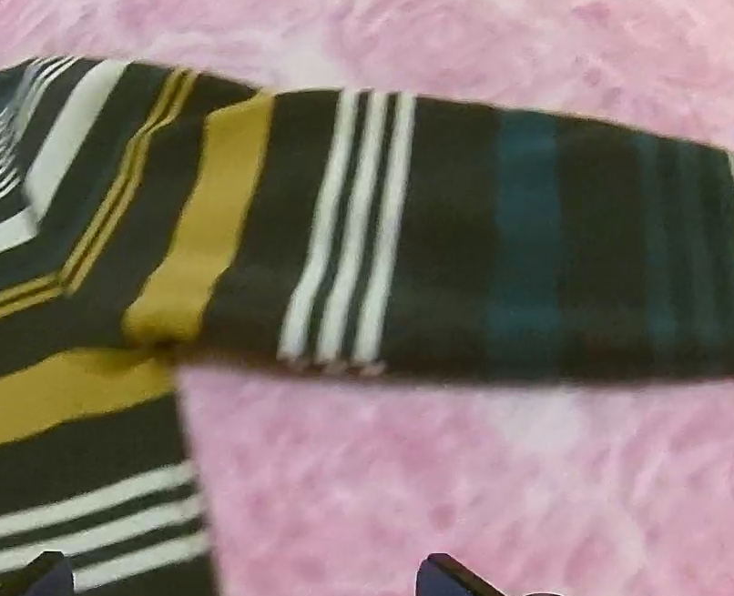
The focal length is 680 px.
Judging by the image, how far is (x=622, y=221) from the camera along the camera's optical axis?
0.920 ft

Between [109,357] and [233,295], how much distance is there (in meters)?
0.053

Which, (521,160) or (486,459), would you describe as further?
(521,160)

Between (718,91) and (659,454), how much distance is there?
0.709 ft

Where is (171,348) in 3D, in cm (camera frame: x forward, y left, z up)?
(24.9, 7.3, -1.8)

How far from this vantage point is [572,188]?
0.944ft

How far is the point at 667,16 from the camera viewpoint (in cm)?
36.1

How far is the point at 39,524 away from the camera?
0.213 meters

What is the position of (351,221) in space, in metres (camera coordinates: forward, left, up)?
(0.275, 0.006, 0.031)

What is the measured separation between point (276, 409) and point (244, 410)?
0.038 feet

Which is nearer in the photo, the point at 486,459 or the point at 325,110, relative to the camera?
the point at 486,459

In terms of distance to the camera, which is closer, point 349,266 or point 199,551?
point 199,551

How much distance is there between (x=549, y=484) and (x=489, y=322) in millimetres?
64

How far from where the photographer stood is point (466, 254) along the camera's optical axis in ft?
0.882

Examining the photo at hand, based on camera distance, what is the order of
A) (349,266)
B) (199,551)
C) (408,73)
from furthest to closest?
(408,73) > (349,266) > (199,551)

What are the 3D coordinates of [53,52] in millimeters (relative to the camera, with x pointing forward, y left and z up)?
(334, 166, 143)

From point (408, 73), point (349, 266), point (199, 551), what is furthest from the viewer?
point (408, 73)

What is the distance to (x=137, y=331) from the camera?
245mm

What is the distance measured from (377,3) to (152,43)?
122mm

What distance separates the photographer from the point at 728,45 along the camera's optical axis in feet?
1.159

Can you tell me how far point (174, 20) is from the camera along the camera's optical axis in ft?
1.127

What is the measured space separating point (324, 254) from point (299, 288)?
0.019 meters

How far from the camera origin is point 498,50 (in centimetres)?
33.4
